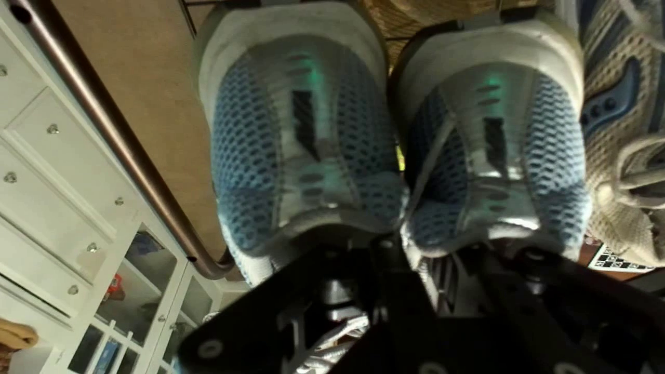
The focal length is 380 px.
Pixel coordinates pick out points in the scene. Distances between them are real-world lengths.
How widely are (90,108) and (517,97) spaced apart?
173mm

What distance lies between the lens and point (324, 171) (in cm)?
12.5

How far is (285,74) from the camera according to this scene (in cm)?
13.3

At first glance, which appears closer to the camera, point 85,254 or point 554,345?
point 554,345

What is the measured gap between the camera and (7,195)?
1247 millimetres

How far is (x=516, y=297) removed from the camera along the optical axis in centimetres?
9.3

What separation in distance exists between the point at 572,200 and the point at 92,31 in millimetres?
1671

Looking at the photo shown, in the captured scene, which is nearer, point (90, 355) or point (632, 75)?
point (632, 75)

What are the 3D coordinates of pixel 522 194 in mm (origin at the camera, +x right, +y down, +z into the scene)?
(61, 2, 124)

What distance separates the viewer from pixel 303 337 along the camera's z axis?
0.343 ft

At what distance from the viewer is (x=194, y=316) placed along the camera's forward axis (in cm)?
231.9

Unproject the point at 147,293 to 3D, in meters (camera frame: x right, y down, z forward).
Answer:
(-1.000, 0.562, 2.032)

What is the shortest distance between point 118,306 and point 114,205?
22.92 inches

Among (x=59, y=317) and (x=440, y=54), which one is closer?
(x=440, y=54)

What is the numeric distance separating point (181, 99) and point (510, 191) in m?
1.637

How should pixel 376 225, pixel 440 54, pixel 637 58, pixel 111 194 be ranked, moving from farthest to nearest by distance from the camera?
1. pixel 111 194
2. pixel 637 58
3. pixel 440 54
4. pixel 376 225

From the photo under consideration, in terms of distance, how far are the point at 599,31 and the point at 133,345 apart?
6.819ft

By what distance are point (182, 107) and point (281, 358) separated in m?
1.670

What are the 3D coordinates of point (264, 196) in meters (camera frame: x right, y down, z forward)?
(-0.023, 0.003, 0.125)

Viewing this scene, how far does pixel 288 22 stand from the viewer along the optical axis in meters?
0.140

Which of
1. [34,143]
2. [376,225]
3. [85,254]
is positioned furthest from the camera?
[85,254]

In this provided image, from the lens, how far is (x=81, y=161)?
1549 mm

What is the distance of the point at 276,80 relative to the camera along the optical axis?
132 millimetres
